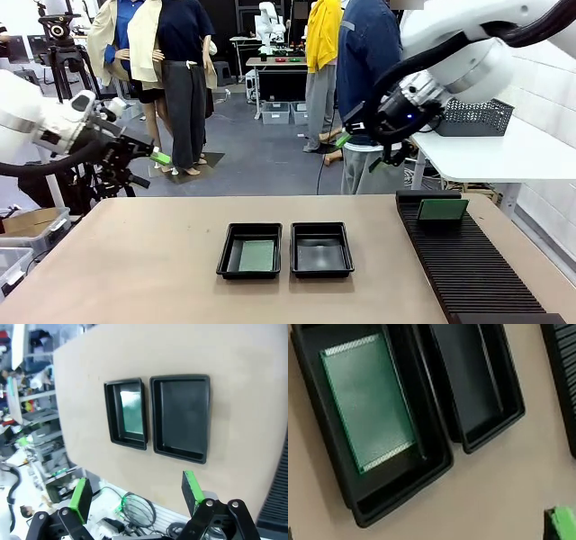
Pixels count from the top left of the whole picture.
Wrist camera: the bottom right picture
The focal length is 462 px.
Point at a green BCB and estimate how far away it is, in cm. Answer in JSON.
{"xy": [367, 402], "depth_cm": 43.3}
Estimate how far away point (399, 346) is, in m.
0.460
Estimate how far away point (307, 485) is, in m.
0.374
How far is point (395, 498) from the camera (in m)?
0.415
